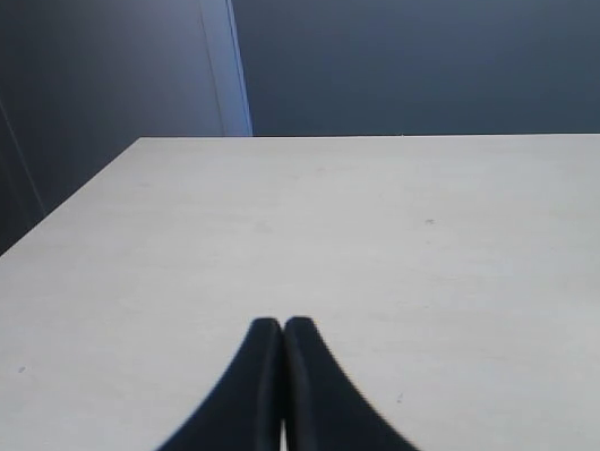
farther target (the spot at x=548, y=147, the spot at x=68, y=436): the spot at x=548, y=147
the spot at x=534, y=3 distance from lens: 0.85 meters
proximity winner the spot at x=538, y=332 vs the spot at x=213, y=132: the spot at x=538, y=332
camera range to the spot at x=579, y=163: 0.61 meters
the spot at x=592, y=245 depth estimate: 0.48 meters
